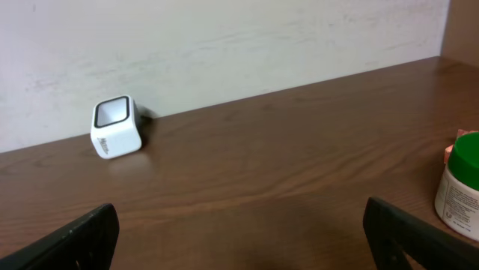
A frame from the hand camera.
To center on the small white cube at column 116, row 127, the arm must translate left.
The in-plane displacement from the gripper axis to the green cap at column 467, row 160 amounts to 201 mm to the right and 37 mm down.
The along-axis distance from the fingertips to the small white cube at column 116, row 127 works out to 359 mm.
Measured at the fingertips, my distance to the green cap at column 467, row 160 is 233 mm.
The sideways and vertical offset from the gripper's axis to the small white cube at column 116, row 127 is 238 mm to the left and 113 mm down.
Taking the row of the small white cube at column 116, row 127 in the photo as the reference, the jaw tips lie below it.
